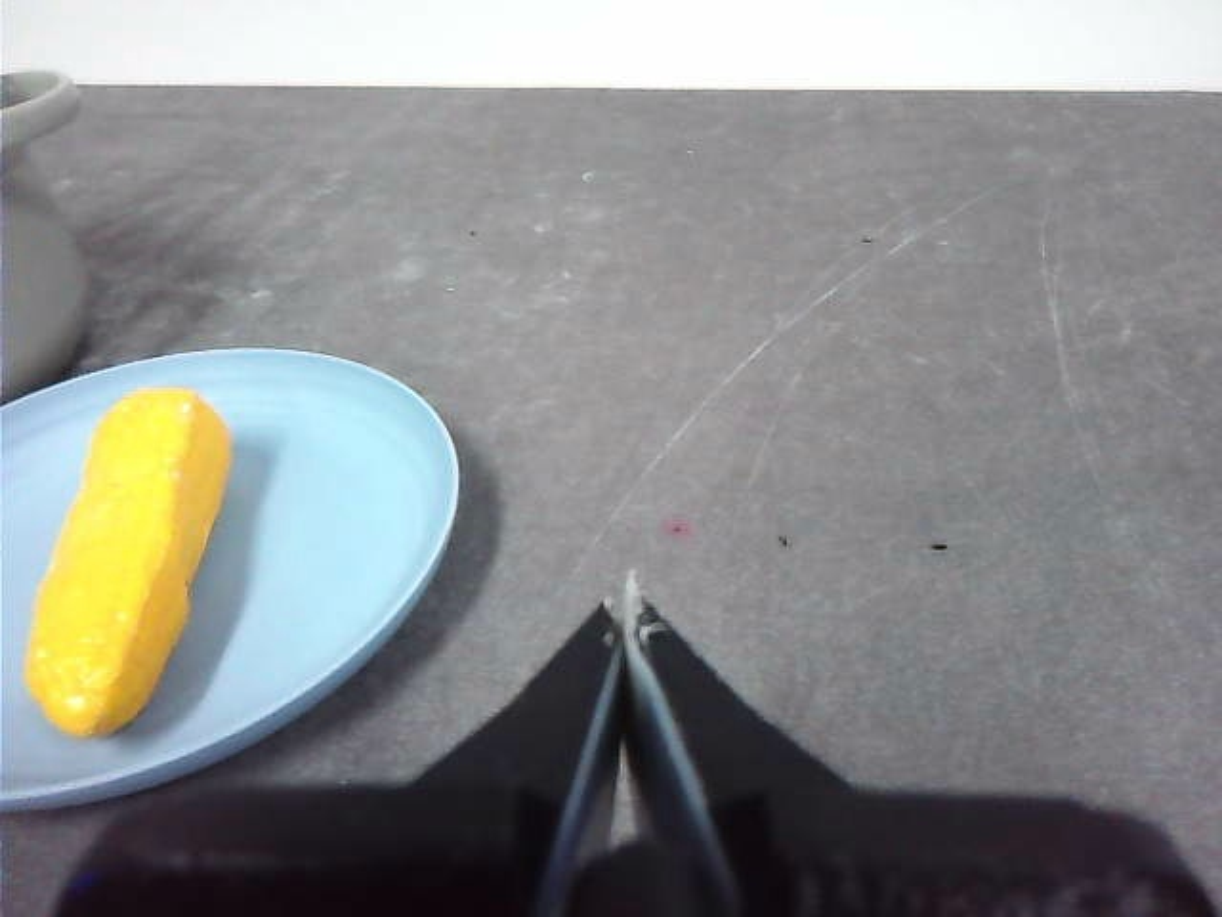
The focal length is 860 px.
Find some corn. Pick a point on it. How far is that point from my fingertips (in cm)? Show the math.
Where the fingertips would meet: pixel (625, 621), depth: about 13.4 cm
Corn: pixel (111, 606), depth: about 23.1 cm
Ahead = object depth - fingertip depth = 23.1 - 13.4 = 9.7 cm
Right of the fingertips: about -13.7 cm
Down from the fingertips: about 1.4 cm
Straight-line distance = sqrt(ahead^2 + right^2 + down^2) = sqrt(9.7^2 + (-13.7)^2 + 1.4^2) = 16.8 cm
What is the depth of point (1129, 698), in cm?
24.3
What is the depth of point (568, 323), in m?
0.413
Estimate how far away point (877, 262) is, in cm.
45.2
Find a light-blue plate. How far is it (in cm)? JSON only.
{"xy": [340, 497], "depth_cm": 31.1}
